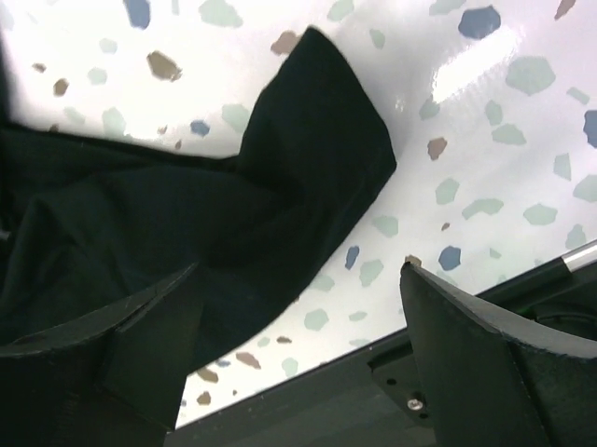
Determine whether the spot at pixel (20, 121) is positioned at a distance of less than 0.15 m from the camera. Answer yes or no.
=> No
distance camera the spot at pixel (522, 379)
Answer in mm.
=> 69 mm
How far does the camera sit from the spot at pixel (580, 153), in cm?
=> 16.7 cm
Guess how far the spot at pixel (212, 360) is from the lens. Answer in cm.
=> 22.8 cm
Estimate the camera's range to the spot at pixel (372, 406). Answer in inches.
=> 10.6 in
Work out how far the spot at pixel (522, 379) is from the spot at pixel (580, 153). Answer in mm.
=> 145 mm
